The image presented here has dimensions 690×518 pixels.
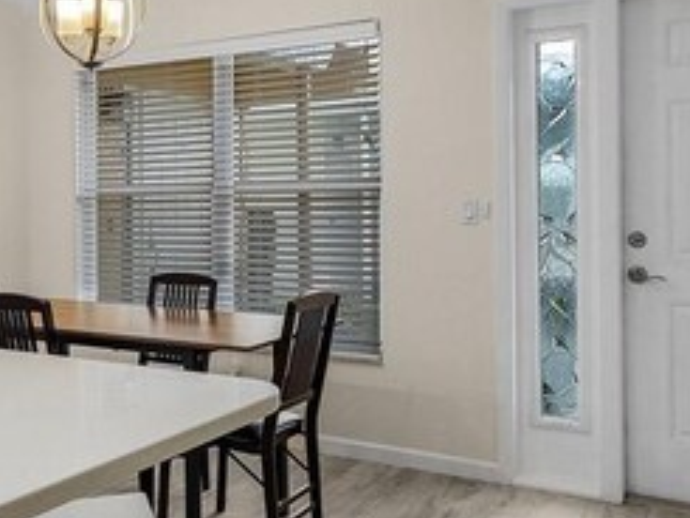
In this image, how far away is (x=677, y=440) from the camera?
394cm

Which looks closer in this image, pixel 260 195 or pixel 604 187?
pixel 604 187

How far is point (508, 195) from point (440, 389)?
918 mm

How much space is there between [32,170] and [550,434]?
3.17m

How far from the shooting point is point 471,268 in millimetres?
4165

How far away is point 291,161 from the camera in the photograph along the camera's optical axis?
4.64 meters

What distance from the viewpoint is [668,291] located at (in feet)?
12.8

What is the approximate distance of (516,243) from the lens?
409cm

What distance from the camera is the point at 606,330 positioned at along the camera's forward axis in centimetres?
392

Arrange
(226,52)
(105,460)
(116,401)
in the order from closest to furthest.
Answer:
(105,460)
(116,401)
(226,52)

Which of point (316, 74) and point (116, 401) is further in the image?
point (316, 74)

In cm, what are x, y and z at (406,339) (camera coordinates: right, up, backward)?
(26, -35, -434)

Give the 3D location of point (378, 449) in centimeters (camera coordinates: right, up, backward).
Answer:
(13, -86, -442)

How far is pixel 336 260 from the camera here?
4.57 meters

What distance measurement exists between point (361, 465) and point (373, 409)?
26 centimetres

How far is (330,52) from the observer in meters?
4.47

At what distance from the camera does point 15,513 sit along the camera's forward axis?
87 centimetres

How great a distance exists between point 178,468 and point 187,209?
4.66ft

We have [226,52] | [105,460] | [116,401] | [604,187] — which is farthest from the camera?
[226,52]

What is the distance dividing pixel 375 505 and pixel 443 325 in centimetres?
86

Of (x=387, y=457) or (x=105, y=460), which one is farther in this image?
(x=387, y=457)

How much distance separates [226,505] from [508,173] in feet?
5.93

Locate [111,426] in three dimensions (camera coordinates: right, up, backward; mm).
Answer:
(-291, -206, -1134)
